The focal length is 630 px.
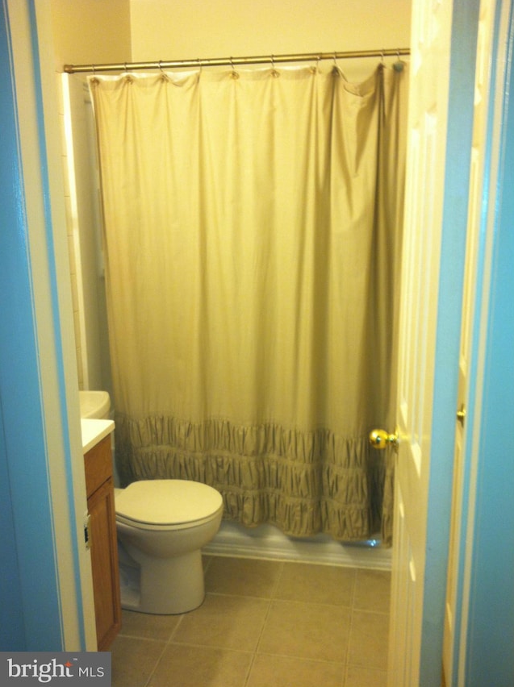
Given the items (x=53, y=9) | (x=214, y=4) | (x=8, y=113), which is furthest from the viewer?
(x=214, y=4)

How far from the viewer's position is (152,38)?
2821 mm

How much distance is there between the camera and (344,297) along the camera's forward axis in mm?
2480

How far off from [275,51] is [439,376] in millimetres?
2216

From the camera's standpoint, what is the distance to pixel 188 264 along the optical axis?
2612 millimetres

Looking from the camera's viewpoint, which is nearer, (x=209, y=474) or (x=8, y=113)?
(x=8, y=113)

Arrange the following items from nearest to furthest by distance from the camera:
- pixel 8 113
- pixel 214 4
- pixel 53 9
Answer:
pixel 8 113 < pixel 53 9 < pixel 214 4

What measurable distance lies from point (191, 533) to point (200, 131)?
1566 millimetres

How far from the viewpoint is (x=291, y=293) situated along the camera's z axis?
8.28 ft

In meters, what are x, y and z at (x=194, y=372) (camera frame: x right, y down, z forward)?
(-0.26, 0.12, 2.67)

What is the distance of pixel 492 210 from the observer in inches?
31.2

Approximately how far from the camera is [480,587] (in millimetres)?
897

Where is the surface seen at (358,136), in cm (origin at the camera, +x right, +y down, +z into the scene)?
(39, -79, 238)

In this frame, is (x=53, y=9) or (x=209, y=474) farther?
(x=209, y=474)

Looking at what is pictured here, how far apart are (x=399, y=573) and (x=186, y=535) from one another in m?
1.07

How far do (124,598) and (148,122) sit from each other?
6.29 ft

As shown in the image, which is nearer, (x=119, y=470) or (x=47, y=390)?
(x=47, y=390)

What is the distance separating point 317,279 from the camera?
2.52m

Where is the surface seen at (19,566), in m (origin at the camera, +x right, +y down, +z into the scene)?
(-0.39, 0.37, 1.04)

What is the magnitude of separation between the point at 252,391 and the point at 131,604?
0.97 meters

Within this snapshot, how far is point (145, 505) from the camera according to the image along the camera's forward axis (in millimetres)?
2407

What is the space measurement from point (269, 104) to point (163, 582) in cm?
190

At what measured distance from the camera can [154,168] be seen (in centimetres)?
257
